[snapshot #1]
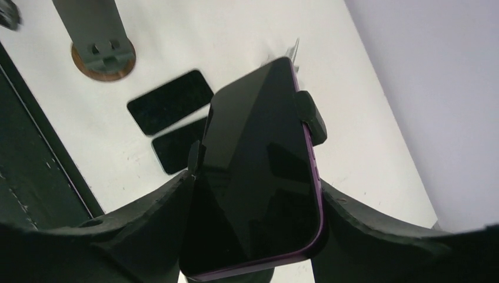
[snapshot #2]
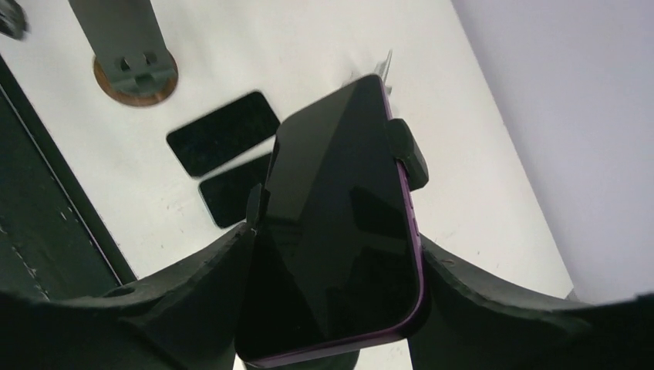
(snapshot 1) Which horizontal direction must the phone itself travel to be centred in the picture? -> right
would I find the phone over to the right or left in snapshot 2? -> left
